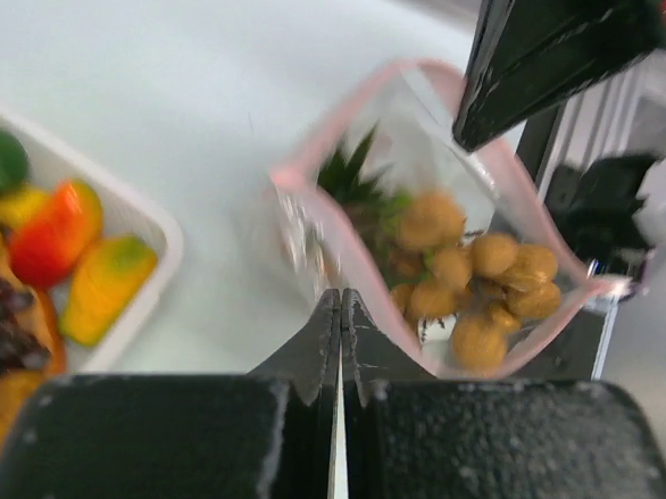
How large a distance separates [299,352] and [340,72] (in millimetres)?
519

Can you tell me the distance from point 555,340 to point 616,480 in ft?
1.695

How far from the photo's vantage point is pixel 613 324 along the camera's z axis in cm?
49.9

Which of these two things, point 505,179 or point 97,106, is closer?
point 505,179

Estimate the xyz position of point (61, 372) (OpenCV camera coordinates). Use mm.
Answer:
(-248, 113, 412)

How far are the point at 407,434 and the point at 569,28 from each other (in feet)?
0.689

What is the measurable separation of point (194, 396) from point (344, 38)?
0.599m

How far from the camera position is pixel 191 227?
0.485 meters

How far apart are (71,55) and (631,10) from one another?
1.857 feet

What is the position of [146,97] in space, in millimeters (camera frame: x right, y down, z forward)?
(-216, -176, 517)

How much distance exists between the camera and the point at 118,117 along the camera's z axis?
50.8 cm

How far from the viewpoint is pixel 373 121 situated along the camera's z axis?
0.756ft

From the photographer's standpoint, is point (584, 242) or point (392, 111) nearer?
point (392, 111)

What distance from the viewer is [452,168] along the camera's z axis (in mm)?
237

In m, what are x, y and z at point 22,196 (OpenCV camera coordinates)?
(-0.293, -0.050, 0.424)

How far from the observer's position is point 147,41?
0.534 meters

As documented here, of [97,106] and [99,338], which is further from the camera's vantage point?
[97,106]

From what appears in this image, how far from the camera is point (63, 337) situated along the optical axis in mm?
429

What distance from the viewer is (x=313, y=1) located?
1.874 ft

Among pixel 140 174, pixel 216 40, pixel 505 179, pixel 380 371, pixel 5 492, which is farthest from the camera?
pixel 216 40

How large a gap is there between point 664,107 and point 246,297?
0.597m

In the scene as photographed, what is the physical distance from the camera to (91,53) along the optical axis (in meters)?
0.523

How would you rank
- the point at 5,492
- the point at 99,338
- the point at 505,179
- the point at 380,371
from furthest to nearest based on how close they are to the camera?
the point at 99,338, the point at 505,179, the point at 380,371, the point at 5,492
